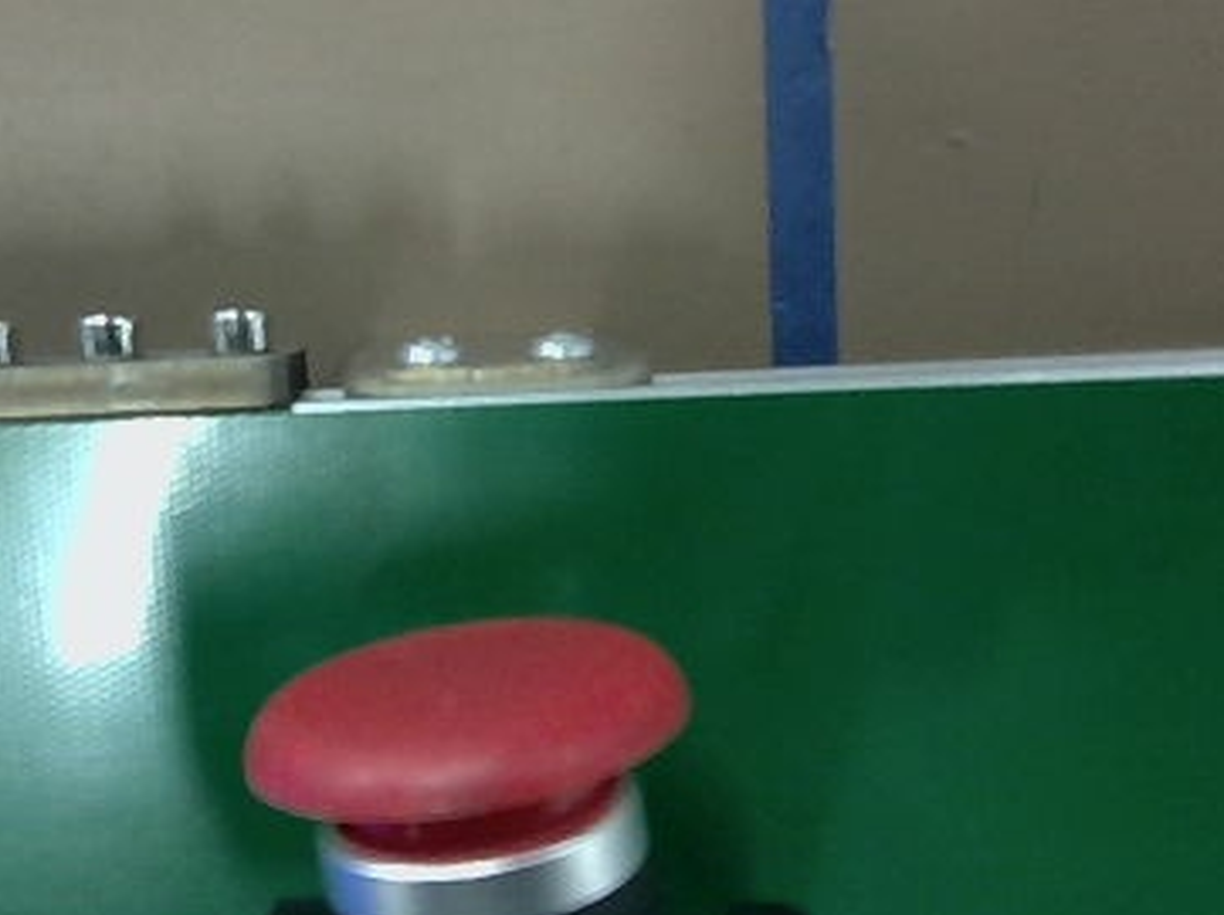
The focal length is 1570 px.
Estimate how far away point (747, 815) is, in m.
0.177
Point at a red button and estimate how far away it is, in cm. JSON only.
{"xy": [479, 720], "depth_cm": 14.4}
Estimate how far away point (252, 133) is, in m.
0.236
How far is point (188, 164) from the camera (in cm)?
23.6
